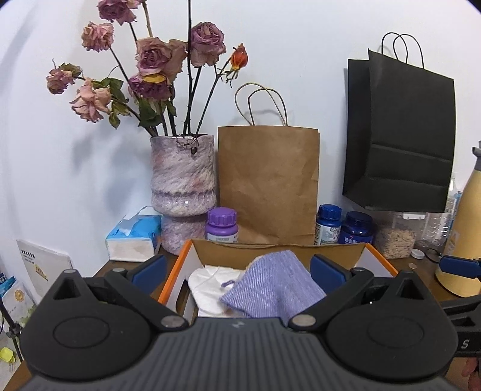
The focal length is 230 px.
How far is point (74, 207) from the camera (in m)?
0.561
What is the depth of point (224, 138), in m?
0.434
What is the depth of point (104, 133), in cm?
49.3
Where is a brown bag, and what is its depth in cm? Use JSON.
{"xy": [268, 166], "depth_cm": 42.3}
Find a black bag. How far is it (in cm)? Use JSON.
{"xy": [401, 107], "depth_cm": 33.5}
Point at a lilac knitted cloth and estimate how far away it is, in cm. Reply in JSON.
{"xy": [276, 287], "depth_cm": 21.7}
